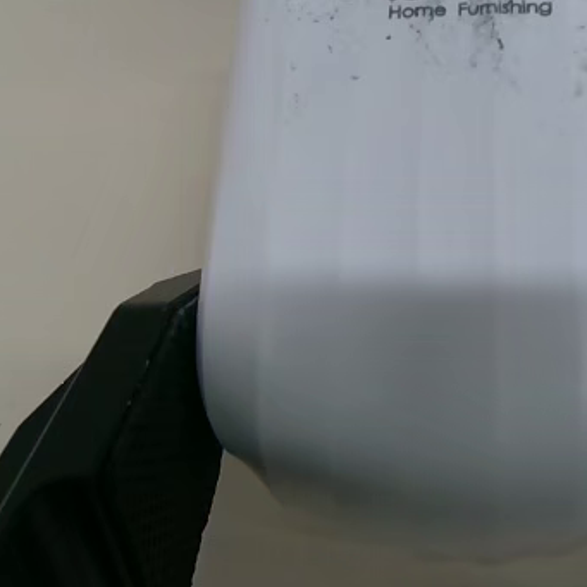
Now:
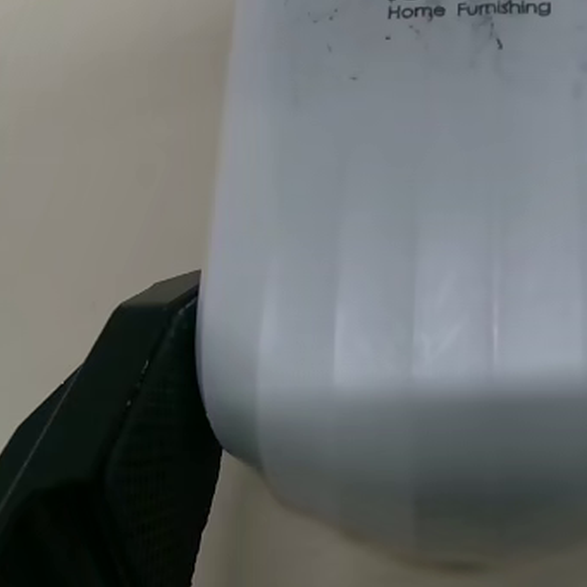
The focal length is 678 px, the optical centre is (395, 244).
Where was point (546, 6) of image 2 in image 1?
moved
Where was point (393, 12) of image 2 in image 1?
moved
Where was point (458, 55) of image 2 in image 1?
moved
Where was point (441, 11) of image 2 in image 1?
moved
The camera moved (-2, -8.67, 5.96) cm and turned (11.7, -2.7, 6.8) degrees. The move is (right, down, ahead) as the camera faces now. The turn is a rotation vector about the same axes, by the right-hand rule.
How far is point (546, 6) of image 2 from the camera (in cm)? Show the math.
Same point in image 1: it moved, so can't triangulate
Depth ≈ 7.4 cm
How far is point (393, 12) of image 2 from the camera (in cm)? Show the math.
Same point in image 1: it moved, so can't triangulate
Depth ≈ 7.6 cm
